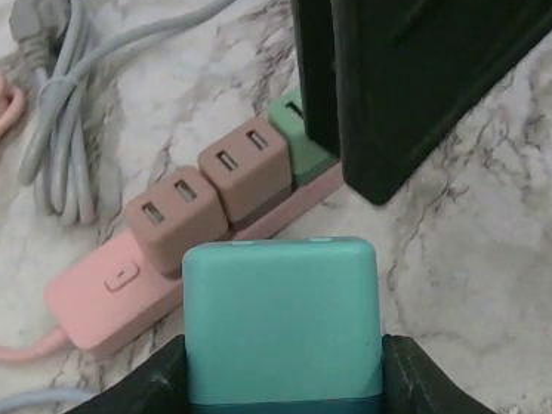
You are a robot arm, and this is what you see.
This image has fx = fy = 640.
what depth is point [123, 170] at
Roughly is fine. From where the picture was taken, point [123, 170] is about 39 centimetres away.
what is distance of point [409, 330] to the camera
Roughly is fine. Point [409, 330] is at a depth of 34 centimetres.
Find a teal plug and give the pixel. (Use none if it's out of view.) [278, 321]
